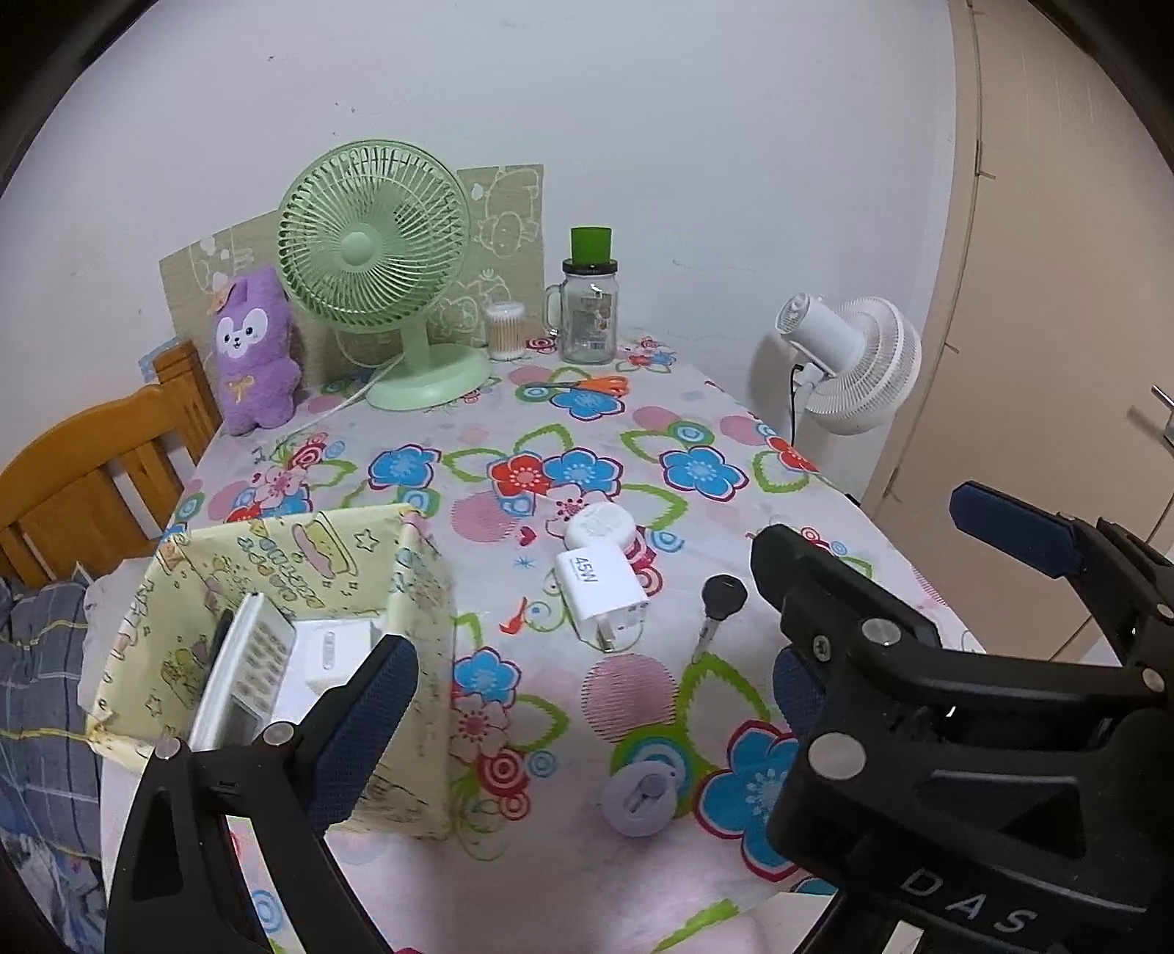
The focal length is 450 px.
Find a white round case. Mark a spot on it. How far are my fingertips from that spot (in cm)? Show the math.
Where the fingertips would meet: pixel (590, 630), depth ≈ 13.1 cm
White round case: pixel (602, 525), depth ≈ 33.1 cm
Ahead = object depth - fingertip depth = 33.1 - 13.1 = 20.0 cm
Right of the fingertips ≈ 0.8 cm
Down from the fingertips ≈ -2.5 cm
Total distance = √(ahead² + right² + down²) = √(20.0² + 0.8² + (-2.5)²) = 20.2 cm
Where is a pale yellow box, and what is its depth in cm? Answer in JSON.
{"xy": [308, 557], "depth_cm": 23.2}
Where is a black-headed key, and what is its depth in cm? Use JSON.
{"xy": [723, 599], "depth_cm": 30.3}
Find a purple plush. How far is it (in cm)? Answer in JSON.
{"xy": [253, 352], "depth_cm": 43.6}
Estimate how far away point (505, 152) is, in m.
0.478
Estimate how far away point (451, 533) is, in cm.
35.1
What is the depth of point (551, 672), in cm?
26.4
